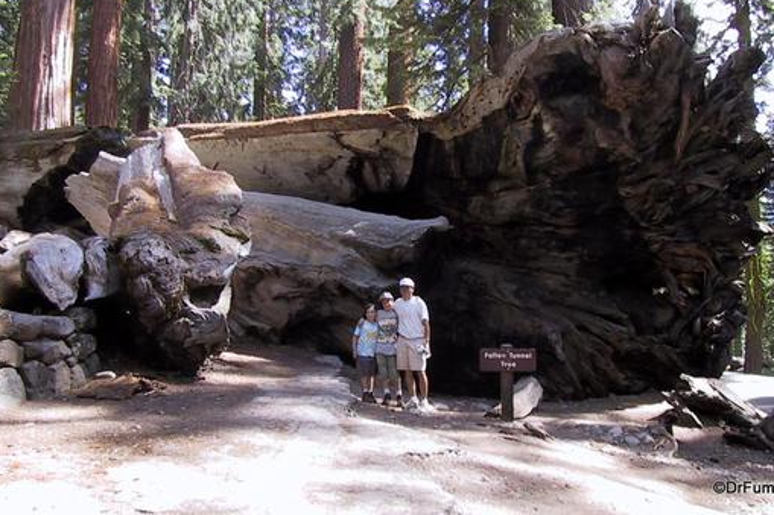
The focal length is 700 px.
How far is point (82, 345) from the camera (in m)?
6.441
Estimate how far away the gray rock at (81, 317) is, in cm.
661.7
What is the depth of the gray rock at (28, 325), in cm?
577.0
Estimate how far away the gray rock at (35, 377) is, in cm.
575.0
